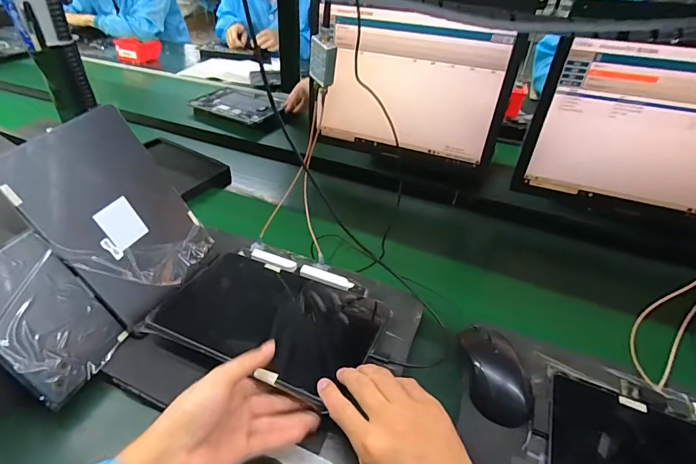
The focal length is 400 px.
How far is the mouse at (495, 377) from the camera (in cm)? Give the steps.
Endpoints: (487, 329), (507, 427)
True size ~ 11.2 cm
Apparent size = sqrt((507 - 487)**2 + (427 - 329)**2) = 100 px
Depth = focal length * true size / apparent size = 400 * 11.2 / 100 = 44.8 cm
